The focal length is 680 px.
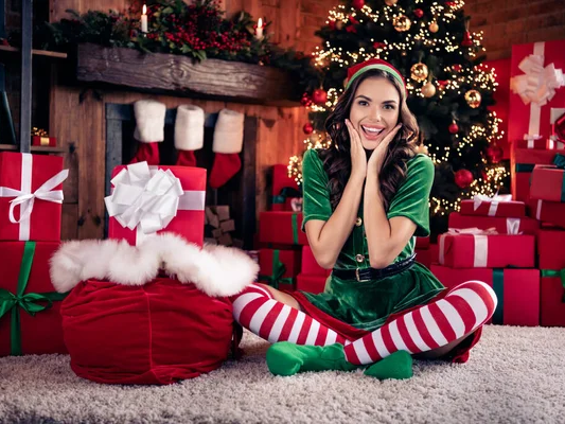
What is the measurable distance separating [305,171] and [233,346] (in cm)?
63

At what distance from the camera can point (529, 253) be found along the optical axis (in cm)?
308

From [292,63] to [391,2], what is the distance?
78 cm

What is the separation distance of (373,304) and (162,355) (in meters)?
0.70

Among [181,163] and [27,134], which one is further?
[181,163]

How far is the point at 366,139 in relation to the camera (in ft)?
7.31

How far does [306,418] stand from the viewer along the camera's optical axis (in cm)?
161

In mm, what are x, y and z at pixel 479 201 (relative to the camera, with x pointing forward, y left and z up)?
(3452, -1001, 51)

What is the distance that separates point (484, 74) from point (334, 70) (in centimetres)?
94

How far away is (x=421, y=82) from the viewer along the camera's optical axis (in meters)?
3.97

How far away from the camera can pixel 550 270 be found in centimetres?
305

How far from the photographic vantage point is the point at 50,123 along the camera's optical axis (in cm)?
387

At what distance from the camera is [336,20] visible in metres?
4.22

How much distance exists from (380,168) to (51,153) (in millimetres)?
2356

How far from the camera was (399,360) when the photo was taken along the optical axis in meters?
1.97

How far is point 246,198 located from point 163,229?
8.48 feet

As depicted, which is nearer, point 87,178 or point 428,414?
point 428,414

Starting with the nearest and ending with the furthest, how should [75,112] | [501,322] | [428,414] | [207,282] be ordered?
[428,414], [207,282], [501,322], [75,112]

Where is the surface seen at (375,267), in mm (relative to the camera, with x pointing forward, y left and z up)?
(2146, -294, -175)

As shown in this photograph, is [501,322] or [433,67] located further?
[433,67]

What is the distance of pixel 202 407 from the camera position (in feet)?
5.60

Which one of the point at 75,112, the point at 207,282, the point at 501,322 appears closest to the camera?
the point at 207,282

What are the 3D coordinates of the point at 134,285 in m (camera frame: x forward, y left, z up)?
(1.93, 0.42, -0.21)
